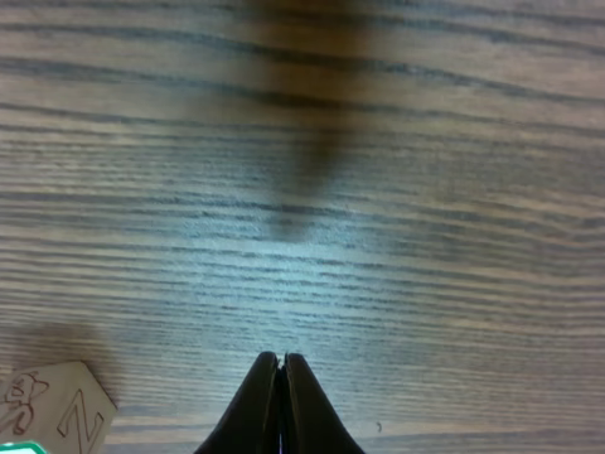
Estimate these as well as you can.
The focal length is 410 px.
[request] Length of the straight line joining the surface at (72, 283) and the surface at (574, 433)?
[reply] 18.8 cm
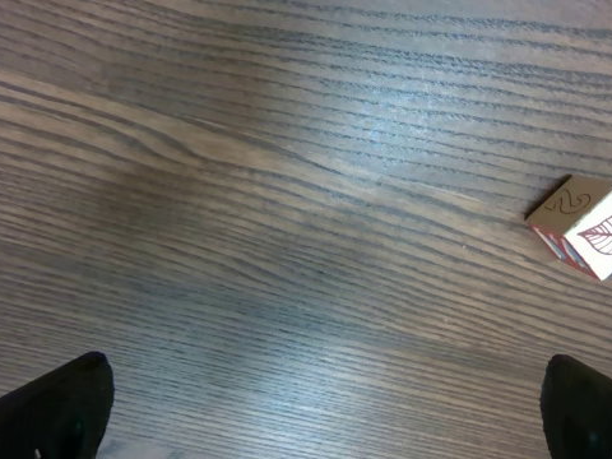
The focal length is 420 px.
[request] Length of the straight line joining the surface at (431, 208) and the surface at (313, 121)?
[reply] 6.6 cm
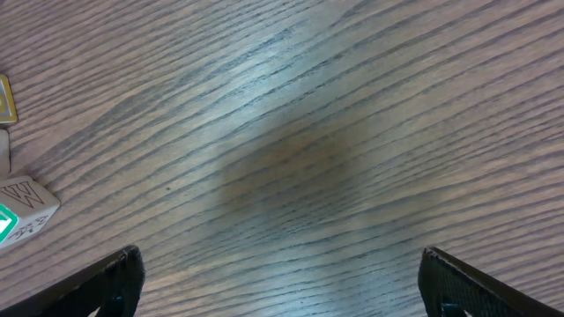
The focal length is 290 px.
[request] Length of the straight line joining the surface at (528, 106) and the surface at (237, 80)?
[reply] 17.8 cm
